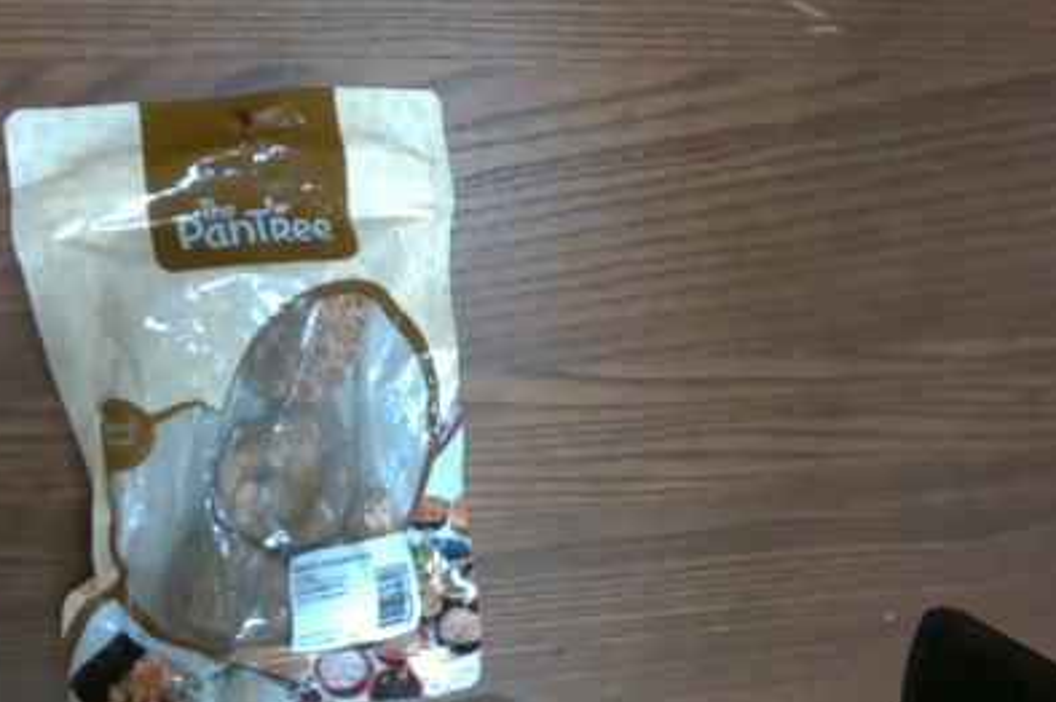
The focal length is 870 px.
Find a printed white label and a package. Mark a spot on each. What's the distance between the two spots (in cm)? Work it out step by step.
Printed white label: at (355, 580), depth ≈ 31.5 cm
Package: at (234, 223), depth ≈ 29.6 cm
Offset across the image ≈ 13.2 cm
Depth offset = 31.5 - 29.6 = 1.9 cm
Distance = sqrt(offset across the image^2 + depth offset^2) = sqrt(13.2^2 + 1.9^2) = 13.3 cm
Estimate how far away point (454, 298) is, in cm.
34.2
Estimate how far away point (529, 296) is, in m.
0.348
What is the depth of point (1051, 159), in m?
0.396
